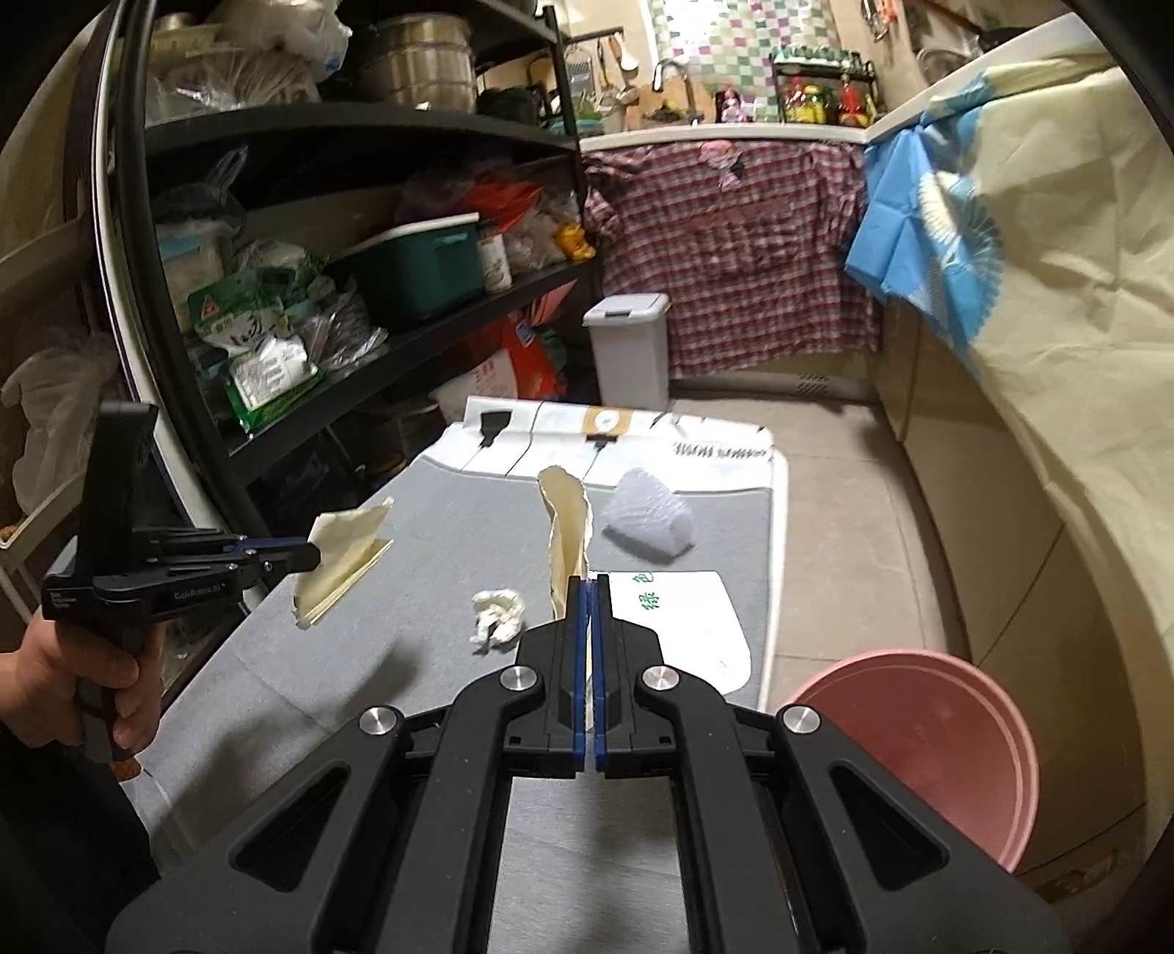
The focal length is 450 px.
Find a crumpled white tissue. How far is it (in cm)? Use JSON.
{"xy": [500, 615], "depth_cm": 32.8}
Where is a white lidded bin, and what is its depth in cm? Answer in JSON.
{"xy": [628, 349], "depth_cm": 112.1}
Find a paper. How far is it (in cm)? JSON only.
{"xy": [338, 562], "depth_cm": 25.6}
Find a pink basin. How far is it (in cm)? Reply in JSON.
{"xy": [925, 742], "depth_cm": 27.8}
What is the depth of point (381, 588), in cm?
39.3
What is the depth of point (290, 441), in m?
0.426
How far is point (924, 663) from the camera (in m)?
0.274
